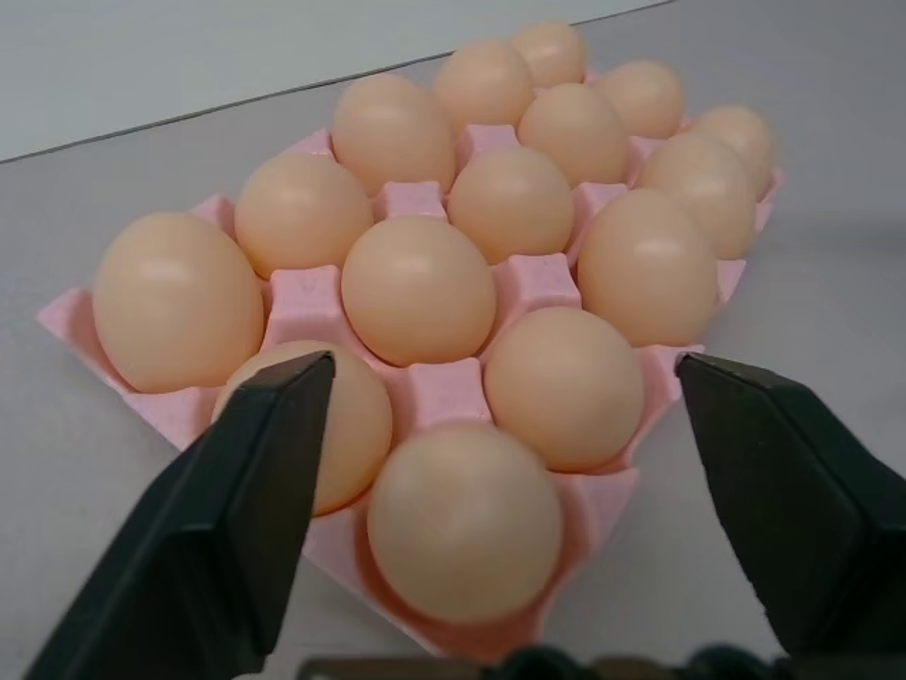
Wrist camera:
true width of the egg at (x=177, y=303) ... 3.7 cm
